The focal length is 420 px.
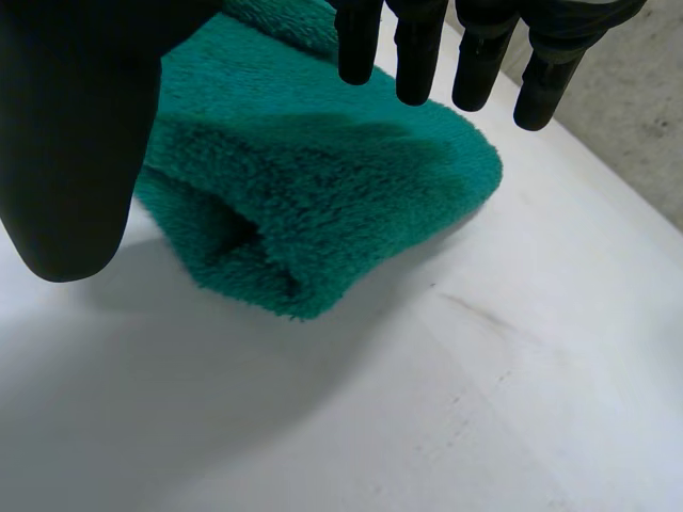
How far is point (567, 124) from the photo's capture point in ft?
1.96

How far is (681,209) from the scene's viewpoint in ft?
1.76

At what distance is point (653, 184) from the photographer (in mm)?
548

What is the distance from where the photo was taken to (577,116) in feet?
1.92

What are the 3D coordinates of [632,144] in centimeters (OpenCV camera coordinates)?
(39.1, -14.3, 55.2)

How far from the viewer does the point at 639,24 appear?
0.52m

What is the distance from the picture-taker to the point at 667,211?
54.6cm

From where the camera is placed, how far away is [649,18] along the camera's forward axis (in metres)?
0.51

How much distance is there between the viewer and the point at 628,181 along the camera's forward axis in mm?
564

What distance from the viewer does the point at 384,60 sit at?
398 mm
